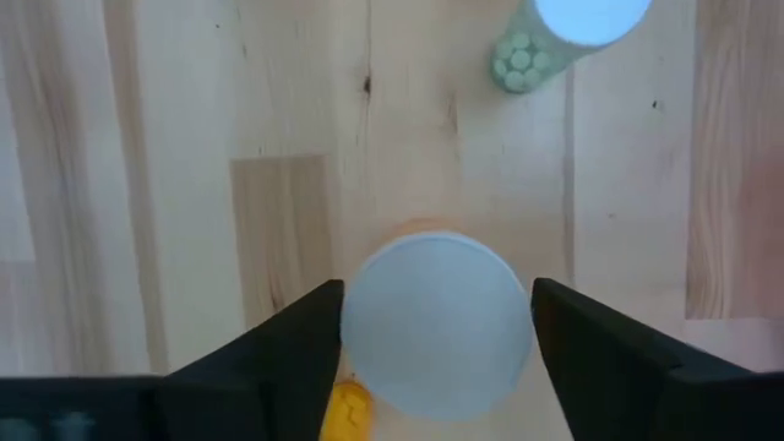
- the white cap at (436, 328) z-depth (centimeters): 9.7
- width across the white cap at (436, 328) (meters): 0.046
